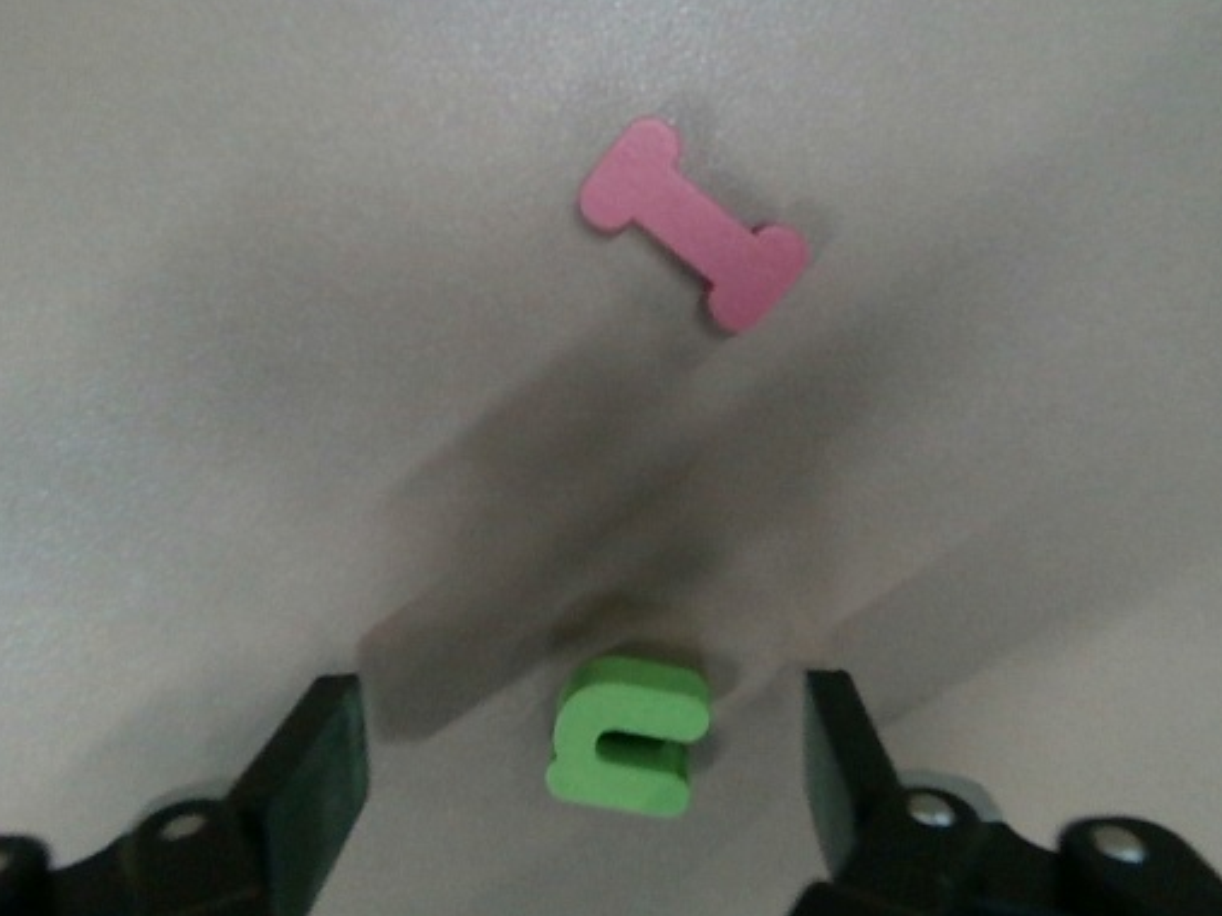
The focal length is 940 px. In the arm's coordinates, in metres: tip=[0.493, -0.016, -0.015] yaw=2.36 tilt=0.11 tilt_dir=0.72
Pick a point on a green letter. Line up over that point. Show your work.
Green letter: at (630, 738)
Spot straight below the gripper: (584, 702)
Error right in the picture ≈ 0.008 m
Error up in the picture ≈ -0.003 m
Picture right, in the arm's axes = (cos(yaw), sin(yaw)) = (cos(2.36), sin(2.36)) = (-0.710, 0.704)
Picture up, in the arm's axes = (-sin(yaw), cos(yaw)) = (-0.704, -0.710)
Move = error right × picture right + error up × picture up = 0.008 × (-0.710, 0.704) + (-0.003) × (-0.704, -0.710) = (-0.004, 0.008) m
Target = tip + move = (0.493, -0.016) + (-0.004, 0.008) = (0.489, -0.008) m
Length of the move = √((-0.004)² + 0.008²) = 0.009 m
Lined up to begin with (within 0.02 m)? 0.009 < 0.02, so yes
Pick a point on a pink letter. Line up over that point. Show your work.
Pink letter: at (690, 225)
Spot straight below the gripper: (584, 702)
Error right in the picture ≈ 0.018 m
Error up in the picture ≈ 0.084 m
Picture right, in the arm's axes = (cos(yaw), sin(yaw)) = (cos(2.36), sin(2.36)) = (-0.710, 0.704)
Picture up, in the arm's axes = (-sin(yaw), cos(yaw)) = (-0.704, -0.710)
Move = error right × picture right + error up × picture up = 0.018 × (-0.710, 0.704) + 0.084 × (-0.704, -0.710) = (-0.072, -0.047) m
Target = tip + move = (0.493, -0.016) + (-0.072, -0.047) = (0.421, -0.063) m
Length of the move = √((-0.072)² + (-0.047)²) = 0.086 m
Lined up to begin with (within 0.02 m)? 0.086 ≥ 0.02, so no
